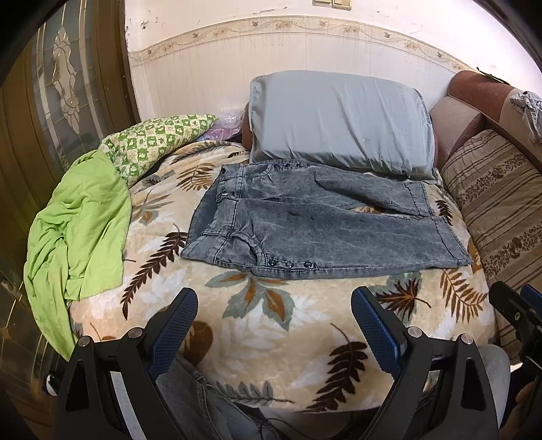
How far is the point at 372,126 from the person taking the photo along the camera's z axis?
0.532m

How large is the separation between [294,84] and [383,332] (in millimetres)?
719

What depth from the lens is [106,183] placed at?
0.406m

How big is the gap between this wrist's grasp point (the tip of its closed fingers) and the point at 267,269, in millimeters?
217

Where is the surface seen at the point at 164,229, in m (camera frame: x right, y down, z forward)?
(-0.252, -0.002, 0.433)

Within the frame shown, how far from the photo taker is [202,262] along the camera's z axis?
14.66 inches

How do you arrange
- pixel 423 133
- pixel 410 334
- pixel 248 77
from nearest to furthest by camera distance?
pixel 410 334 < pixel 423 133 < pixel 248 77

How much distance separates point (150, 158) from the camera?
22.24 inches

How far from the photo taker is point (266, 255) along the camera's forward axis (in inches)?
14.21

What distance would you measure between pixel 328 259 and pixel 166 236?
34.1 cm

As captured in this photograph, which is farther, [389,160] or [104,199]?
[389,160]

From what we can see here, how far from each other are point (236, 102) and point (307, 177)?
0.671 m

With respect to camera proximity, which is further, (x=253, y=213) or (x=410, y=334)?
(x=253, y=213)

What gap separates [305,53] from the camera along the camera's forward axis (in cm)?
66.7

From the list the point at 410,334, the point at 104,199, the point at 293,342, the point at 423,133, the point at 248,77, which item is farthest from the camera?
the point at 248,77

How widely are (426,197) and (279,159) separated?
46.2 cm

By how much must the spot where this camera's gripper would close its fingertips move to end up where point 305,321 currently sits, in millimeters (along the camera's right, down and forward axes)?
(48, 103, 163)

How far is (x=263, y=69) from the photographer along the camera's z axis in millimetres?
744

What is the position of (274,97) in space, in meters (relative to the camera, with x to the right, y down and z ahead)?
(0.002, -0.426, 0.571)

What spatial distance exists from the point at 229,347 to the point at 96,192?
46.1 cm

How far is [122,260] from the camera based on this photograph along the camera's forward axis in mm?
358

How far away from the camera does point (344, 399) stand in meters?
0.212

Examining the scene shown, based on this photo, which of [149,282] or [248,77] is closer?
[149,282]

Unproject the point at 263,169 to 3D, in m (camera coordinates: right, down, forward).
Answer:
(-0.029, -0.175, 0.577)

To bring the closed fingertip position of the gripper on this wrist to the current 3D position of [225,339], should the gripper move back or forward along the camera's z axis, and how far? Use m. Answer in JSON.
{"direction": "forward", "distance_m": 0.143}

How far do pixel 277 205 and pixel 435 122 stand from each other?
89.9cm

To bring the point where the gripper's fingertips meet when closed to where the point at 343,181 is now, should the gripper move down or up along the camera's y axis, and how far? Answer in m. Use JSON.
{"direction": "up", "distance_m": 0.161}
